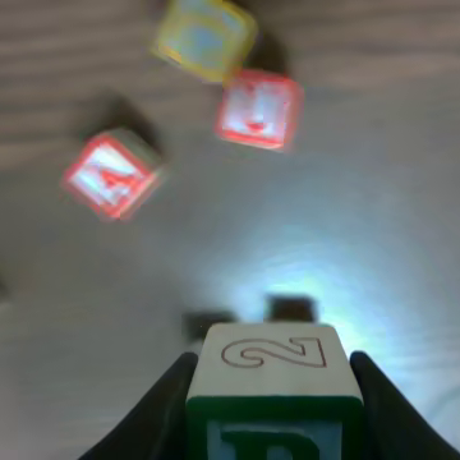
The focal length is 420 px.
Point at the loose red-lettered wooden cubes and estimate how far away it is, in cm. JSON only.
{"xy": [116, 173], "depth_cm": 18.8}
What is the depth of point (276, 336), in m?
0.092
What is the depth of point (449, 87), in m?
0.204
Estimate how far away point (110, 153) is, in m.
0.185
